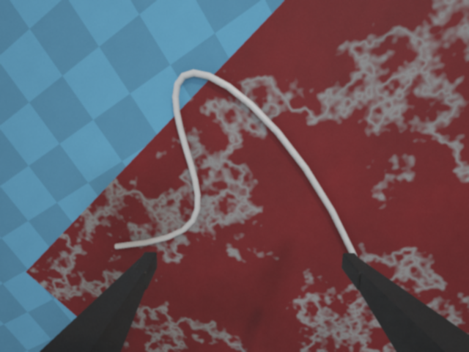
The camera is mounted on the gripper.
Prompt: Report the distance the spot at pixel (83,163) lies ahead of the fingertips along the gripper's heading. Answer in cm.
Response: 9.4 cm along the approach axis.

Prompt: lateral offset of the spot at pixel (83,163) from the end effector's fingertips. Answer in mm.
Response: Roughly 114 mm left for the spot at pixel (83,163).

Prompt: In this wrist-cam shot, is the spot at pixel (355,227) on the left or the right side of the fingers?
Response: Going by the photo, right.

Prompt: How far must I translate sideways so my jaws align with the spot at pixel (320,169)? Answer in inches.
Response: That's 2.0 in right.

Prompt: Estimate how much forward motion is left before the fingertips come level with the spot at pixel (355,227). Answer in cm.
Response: About 6.8 cm, forward only.

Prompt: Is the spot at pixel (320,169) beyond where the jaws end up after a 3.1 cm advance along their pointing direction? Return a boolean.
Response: True

